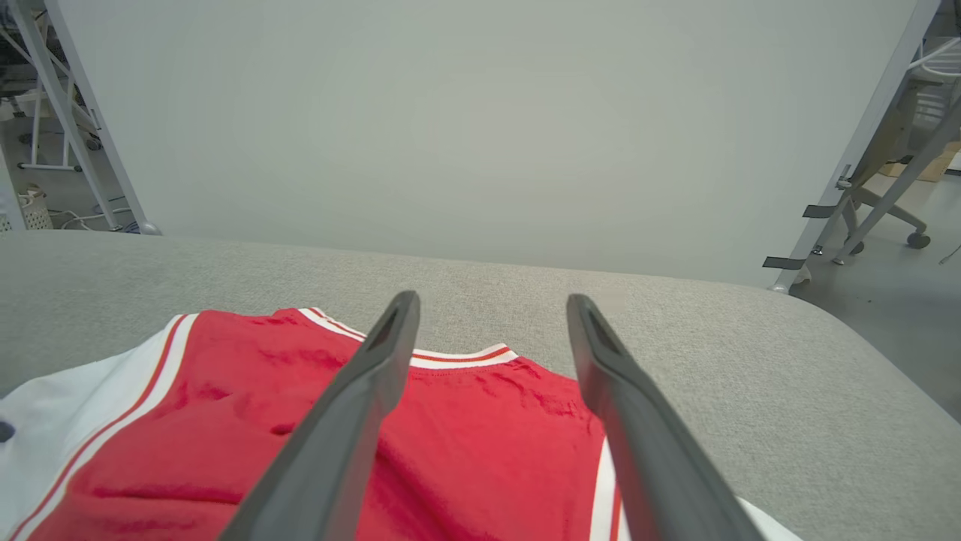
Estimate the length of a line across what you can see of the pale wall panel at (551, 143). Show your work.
Real span ≈ 117.5 cm
Endpoints: (115, 143), (848, 143)
Span in the image = 848 − 115 = 733 px
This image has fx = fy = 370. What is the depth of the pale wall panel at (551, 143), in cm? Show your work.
Depth = focal length × real span ÷ span in the image = 370 × 117.5 ÷ 733 = 59.3 cm
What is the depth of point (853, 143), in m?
0.495
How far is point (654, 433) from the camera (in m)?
0.066
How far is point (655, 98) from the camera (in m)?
0.496
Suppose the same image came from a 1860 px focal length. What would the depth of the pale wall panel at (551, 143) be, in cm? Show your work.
Depth = focal length × real span ÷ span in the image = 1860 × 117.5 ÷ 733 = 298.2 cm
